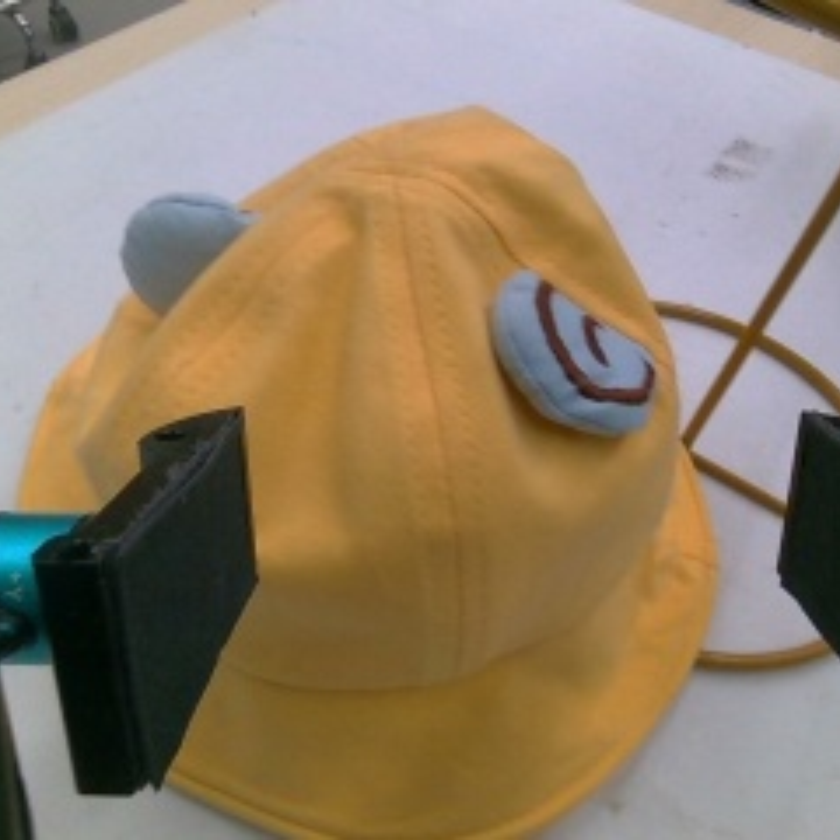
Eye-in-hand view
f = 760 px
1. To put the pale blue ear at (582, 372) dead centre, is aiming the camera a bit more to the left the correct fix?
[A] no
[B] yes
[A] no
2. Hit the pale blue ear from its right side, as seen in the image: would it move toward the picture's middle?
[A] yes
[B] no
[A] yes
